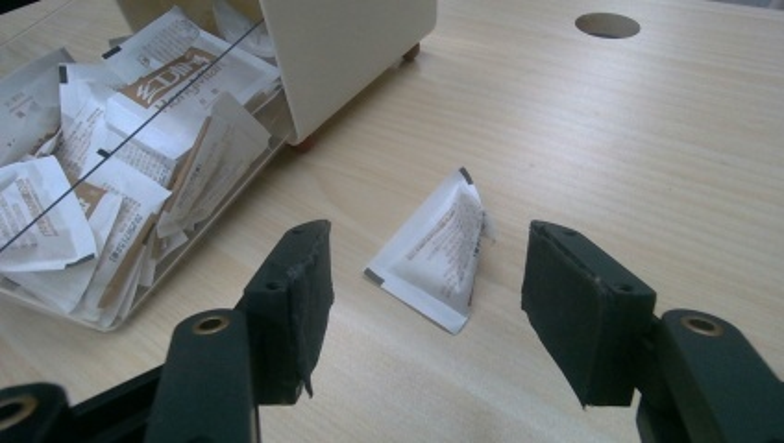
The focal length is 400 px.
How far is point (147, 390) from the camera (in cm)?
6.1
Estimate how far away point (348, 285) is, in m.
0.179
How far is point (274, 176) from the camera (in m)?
0.227
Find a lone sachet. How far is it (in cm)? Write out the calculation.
Position in the image: (435, 251)
Opposite edges: (407, 305), (486, 215)
Apparent size = √((486 − 407)² + (305 − 215)²) = 120 px
Actual size ≈ 5.1 cm
Depth = focal length × actual size / apparent size = 400 × 5.1 / 120 = 17.0 cm
